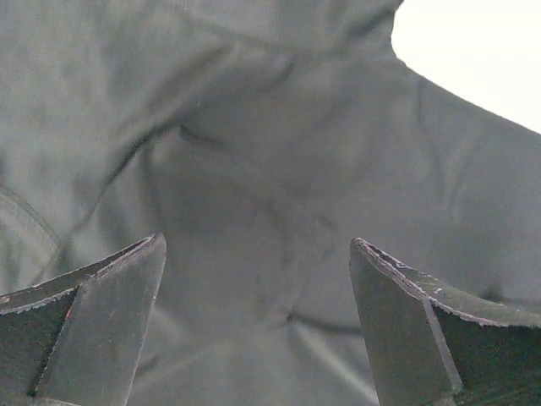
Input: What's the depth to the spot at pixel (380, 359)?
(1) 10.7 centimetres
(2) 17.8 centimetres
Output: 1
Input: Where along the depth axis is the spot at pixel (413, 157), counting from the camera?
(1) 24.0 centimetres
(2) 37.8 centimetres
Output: 1
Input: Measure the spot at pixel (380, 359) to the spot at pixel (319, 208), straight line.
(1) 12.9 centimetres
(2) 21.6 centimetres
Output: 1
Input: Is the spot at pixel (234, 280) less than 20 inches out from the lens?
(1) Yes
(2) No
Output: 1
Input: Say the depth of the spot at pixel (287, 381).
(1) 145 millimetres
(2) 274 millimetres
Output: 2
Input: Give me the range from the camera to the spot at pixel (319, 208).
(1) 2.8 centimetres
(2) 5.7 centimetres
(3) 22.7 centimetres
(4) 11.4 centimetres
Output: 3
